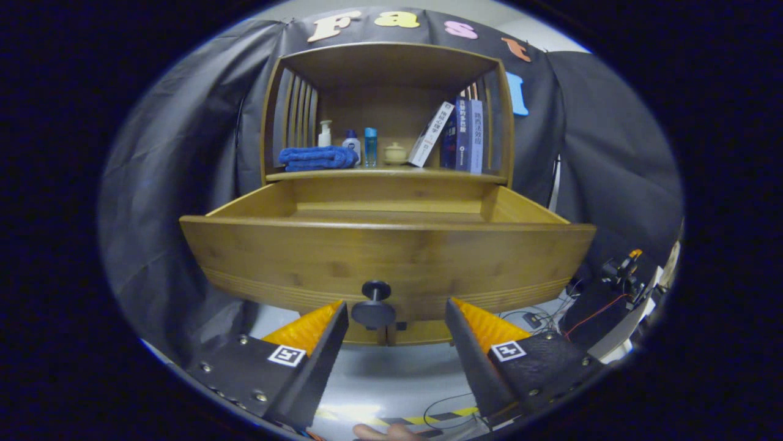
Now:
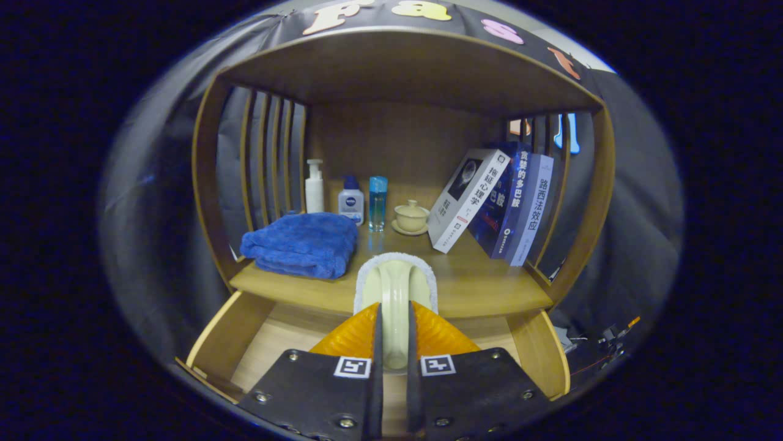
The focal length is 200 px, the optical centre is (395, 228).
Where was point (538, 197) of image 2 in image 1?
[475, 123]
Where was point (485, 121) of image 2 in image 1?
[445, 95]
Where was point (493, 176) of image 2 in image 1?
[444, 115]
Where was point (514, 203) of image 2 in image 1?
[461, 130]
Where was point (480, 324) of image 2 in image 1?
[458, 214]
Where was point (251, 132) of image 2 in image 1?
[292, 95]
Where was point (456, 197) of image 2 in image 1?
[424, 134]
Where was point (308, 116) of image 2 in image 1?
[319, 96]
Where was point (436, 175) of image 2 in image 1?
[412, 129]
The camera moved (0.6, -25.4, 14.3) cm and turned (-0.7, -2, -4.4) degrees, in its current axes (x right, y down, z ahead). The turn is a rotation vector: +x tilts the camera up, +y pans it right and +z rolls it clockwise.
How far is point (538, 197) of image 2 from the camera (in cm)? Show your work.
Same point in image 1: (475, 123)
Lens distortion: too large to triangulate
Depth by eye: about 29.0 cm
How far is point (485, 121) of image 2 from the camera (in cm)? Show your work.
Same point in image 1: (445, 95)
Lens distortion: too large to triangulate
Depth by eye: about 42.6 cm
